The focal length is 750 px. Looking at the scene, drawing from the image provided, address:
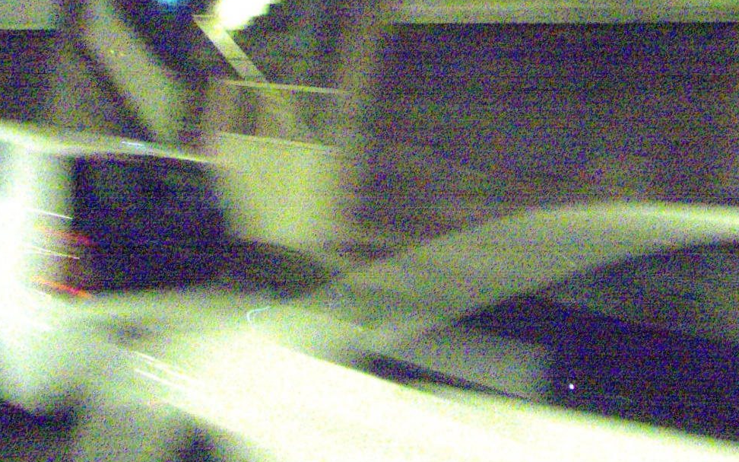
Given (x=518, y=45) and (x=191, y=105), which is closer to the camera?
(x=518, y=45)

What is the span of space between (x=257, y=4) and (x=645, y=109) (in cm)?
683

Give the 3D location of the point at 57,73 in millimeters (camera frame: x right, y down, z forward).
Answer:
(-3965, -1956, 10002)

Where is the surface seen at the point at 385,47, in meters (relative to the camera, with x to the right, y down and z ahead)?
(0.15, -1.64, 6.90)

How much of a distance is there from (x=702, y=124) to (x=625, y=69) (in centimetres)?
71

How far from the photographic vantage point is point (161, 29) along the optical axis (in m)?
13.1

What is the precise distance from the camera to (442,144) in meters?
6.46

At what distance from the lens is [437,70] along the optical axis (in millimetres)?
6534

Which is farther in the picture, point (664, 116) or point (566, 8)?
point (566, 8)

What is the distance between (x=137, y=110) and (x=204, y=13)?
2.63 m

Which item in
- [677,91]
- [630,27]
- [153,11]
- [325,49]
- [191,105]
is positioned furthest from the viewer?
[153,11]

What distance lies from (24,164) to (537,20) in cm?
415

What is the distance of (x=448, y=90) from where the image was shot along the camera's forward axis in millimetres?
6433

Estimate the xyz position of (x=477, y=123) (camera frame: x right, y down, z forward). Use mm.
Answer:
(922, -876, 6263)

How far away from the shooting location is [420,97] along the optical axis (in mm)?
6626

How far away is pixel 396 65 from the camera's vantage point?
6.84 metres

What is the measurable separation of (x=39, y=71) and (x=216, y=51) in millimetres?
2288

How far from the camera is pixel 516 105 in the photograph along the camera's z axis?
6.06 metres

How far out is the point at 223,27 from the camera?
36.4 feet

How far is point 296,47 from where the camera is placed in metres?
10.2

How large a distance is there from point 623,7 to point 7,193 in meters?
4.43

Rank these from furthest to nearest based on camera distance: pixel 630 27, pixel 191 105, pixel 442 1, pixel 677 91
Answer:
1. pixel 191 105
2. pixel 442 1
3. pixel 630 27
4. pixel 677 91

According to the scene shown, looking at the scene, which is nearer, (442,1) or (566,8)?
(566,8)
